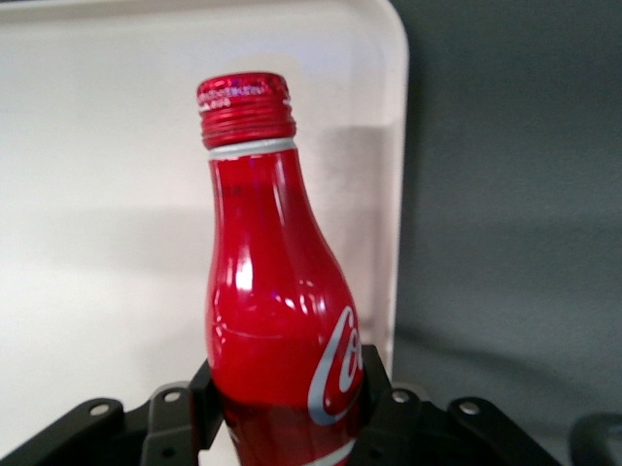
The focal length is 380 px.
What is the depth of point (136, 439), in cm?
8.1
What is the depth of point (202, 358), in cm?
19.6
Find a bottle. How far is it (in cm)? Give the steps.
Location: (282, 322)
Edges: (210, 274), (338, 266)
Size in pixels = sqrt((338 - 210)^2 + (274 - 266)^2) = 128 px
Physical size ≈ 3.9 cm
Depth = focal length * physical size / size in pixels = 380 * 3.9 / 128 = 11.6 cm
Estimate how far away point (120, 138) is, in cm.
19.2
